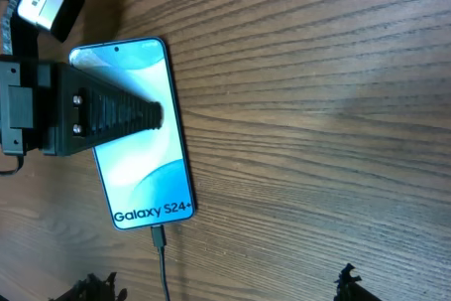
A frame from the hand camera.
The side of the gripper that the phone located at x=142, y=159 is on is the left.
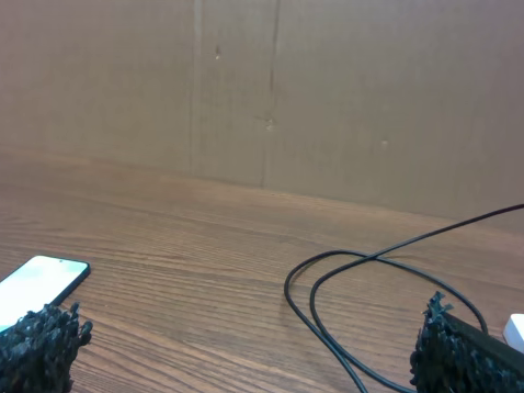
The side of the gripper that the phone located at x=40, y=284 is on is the left.
